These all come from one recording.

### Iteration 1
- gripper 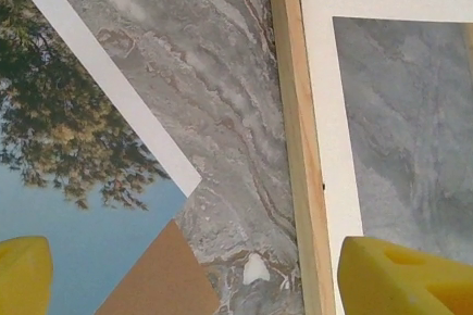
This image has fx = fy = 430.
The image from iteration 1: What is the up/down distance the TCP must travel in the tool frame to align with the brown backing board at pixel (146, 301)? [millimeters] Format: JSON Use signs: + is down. {"down_mm": 113}

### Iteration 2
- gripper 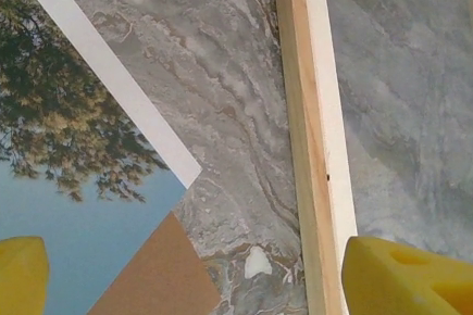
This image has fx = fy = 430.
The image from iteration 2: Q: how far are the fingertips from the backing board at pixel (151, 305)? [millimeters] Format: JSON {"answer_mm": 134}

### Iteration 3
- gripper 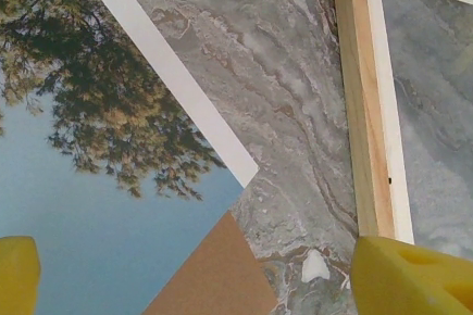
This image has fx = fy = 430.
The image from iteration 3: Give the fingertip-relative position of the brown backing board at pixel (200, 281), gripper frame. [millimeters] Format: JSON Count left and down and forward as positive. {"left_mm": -3, "down_mm": 96, "forward_mm": 79}
